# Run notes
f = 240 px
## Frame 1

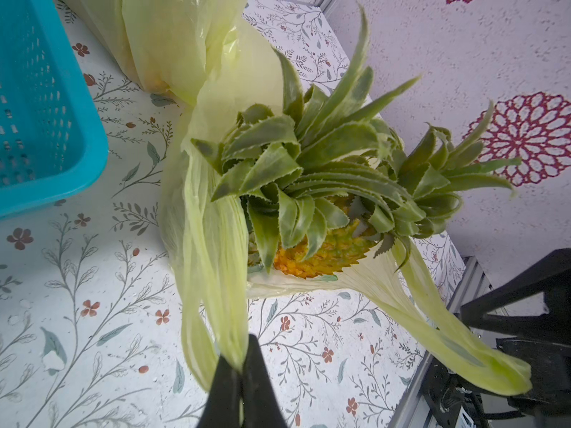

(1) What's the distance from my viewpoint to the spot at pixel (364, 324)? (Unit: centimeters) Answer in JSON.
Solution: {"result_cm": 37}
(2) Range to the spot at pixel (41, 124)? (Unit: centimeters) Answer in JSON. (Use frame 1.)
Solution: {"result_cm": 18}
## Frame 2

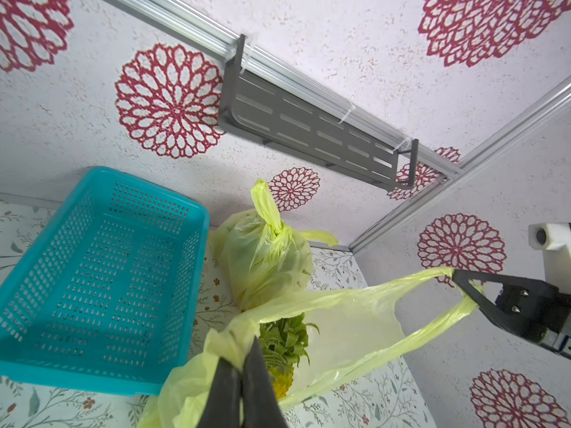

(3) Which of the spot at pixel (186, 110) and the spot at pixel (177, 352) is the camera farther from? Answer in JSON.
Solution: {"result": "spot at pixel (186, 110)"}
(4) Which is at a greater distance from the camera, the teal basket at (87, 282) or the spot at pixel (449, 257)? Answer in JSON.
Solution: {"result": "spot at pixel (449, 257)"}
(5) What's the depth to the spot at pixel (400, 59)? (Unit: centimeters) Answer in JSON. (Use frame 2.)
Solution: {"result_cm": 49}
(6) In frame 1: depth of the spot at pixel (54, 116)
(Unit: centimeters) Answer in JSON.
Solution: {"result_cm": 15}
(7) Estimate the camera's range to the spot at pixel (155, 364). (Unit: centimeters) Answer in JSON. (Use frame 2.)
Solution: {"result_cm": 39}
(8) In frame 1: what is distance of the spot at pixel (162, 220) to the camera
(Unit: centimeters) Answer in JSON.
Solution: {"result_cm": 24}
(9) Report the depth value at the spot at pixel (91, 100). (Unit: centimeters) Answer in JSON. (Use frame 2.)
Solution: {"result_cm": 34}
